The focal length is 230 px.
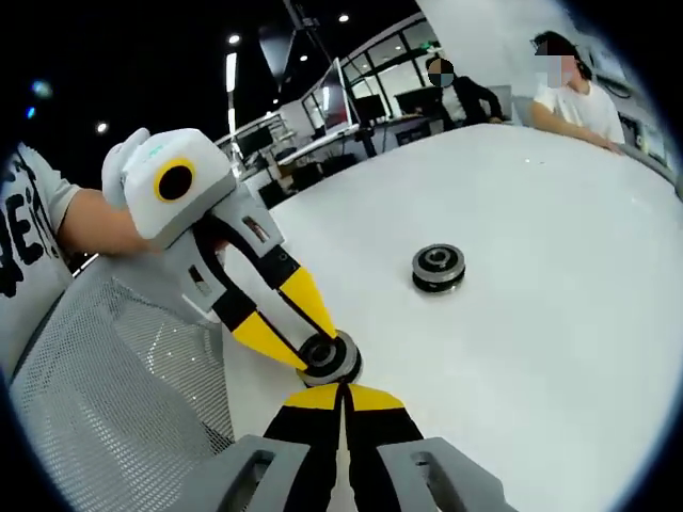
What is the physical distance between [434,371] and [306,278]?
0.095 m

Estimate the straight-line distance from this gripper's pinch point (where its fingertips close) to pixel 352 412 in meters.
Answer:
0.046

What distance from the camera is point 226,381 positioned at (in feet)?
0.539

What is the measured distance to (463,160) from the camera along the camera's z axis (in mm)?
378

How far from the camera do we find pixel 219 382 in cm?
16.8

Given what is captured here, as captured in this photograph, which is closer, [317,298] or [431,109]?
[317,298]

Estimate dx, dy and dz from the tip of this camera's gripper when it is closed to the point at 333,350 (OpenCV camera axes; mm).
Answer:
(-10, -15, 4)

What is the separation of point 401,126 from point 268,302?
7.026ft

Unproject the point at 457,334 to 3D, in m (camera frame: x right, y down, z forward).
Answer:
(0.073, 0.040, 0.128)

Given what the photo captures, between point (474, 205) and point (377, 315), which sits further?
point (474, 205)

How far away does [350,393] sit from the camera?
0.311 ft

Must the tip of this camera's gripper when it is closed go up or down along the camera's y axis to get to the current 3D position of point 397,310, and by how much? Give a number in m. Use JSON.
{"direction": "up", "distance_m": 0.033}

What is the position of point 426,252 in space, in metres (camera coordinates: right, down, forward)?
(0.066, -0.016, 0.172)

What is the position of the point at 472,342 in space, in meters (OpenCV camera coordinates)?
(0.080, 0.044, 0.119)

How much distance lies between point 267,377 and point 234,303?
7.2 cm

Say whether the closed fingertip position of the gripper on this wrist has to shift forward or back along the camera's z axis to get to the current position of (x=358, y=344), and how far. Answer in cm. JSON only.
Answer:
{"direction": "forward", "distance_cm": 2.8}

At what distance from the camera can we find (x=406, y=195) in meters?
0.319

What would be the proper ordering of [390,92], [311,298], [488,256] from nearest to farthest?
[311,298] → [488,256] → [390,92]

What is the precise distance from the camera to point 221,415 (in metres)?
0.139

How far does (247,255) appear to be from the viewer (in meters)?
0.147

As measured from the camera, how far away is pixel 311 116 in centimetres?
433.0

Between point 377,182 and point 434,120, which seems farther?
point 434,120

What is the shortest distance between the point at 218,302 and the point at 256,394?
0.079 metres

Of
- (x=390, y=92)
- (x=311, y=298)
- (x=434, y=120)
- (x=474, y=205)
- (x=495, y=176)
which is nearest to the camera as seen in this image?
(x=311, y=298)

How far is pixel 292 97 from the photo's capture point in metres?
3.928

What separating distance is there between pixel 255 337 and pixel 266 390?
0.058 meters

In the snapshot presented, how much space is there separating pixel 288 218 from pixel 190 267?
33.3 cm
